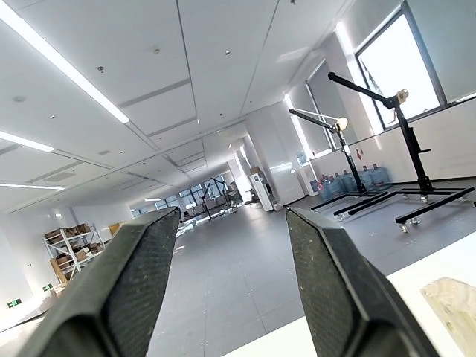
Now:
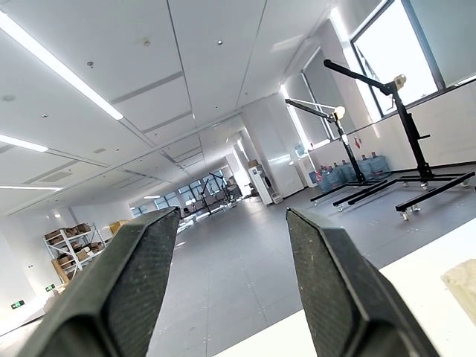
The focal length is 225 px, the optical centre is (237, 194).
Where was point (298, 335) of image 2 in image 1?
[301, 341]
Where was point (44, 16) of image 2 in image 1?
[59, 21]
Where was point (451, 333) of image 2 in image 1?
[444, 343]
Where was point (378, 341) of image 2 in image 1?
on the gripper
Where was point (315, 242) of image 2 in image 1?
on the gripper
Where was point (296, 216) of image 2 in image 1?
on the gripper
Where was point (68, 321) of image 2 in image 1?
on the gripper
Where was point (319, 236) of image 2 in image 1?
on the gripper
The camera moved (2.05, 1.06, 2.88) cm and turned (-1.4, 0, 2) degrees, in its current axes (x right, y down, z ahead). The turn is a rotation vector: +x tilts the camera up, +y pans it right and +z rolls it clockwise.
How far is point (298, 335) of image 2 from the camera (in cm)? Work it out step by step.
In image 1: (301, 341)
Lens distortion: small
Without the rotation = (301, 341) rotated by (1.4, 0, -2) degrees = (305, 331)
Parallax in x = 305 - 298 = 7 px, too small to triangulate
Depth: about 38.5 cm
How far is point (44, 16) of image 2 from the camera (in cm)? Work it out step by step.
In image 1: (59, 21)
Lens distortion: small
Without the rotation = (59, 21) rotated by (1.4, 0, -2) degrees = (49, 19)
Parallax in x = 49 - 44 = 5 px, too small to triangulate
Depth: about 161.2 cm
